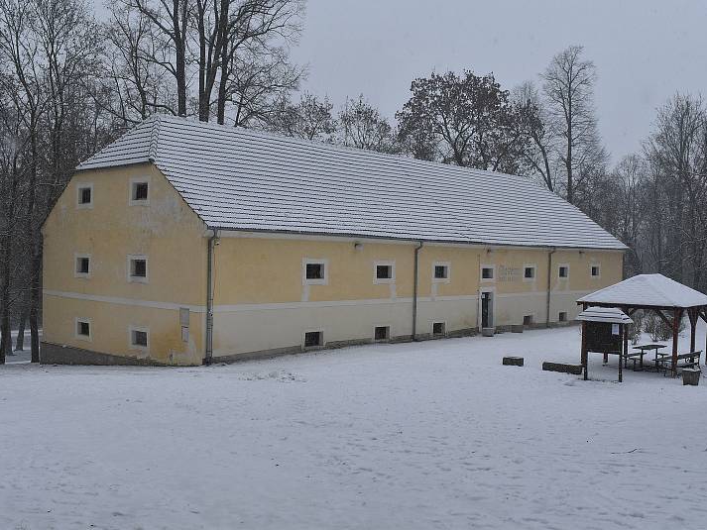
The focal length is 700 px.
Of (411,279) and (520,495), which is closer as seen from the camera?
(520,495)

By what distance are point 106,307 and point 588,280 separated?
23086 millimetres

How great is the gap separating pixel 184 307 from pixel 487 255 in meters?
13.8

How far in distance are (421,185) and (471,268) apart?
14.2ft

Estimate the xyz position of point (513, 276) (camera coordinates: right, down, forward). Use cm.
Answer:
(689, 51, 3034)

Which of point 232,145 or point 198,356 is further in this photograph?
point 232,145

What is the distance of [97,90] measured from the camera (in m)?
32.3

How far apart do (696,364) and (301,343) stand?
1159 cm

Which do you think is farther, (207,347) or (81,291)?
(81,291)

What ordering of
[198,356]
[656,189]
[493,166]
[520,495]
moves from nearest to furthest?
[520,495] → [198,356] → [493,166] → [656,189]

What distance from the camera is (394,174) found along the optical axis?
29170 millimetres

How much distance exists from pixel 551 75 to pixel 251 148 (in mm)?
31492

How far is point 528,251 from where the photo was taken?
31.1 meters

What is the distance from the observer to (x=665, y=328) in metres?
27.8

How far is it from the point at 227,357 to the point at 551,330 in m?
16.4

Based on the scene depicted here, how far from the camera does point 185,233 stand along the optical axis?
2012cm

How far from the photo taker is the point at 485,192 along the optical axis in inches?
1306

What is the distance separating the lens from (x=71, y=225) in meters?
24.4

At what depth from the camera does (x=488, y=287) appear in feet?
95.3

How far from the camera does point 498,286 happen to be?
29.5 meters

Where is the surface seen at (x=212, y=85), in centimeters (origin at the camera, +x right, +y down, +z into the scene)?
(-696, -887, 3460)

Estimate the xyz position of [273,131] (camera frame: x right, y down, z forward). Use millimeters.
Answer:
(-4070, -6781, 35500)

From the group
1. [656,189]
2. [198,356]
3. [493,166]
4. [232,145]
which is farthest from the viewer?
[656,189]
